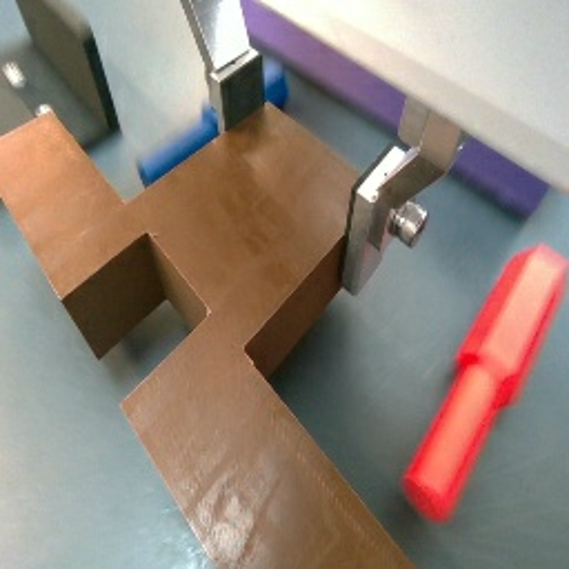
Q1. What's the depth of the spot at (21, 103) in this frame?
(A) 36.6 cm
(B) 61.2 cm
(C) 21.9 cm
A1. (C)

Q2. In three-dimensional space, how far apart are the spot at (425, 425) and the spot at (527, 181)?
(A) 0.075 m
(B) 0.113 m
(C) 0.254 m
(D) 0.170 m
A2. (B)

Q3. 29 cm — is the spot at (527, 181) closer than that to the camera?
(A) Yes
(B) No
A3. (A)

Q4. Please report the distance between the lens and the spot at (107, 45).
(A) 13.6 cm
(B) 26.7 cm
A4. (B)

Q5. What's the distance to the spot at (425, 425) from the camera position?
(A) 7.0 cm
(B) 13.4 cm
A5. (B)

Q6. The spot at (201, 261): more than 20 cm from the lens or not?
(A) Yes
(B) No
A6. (B)

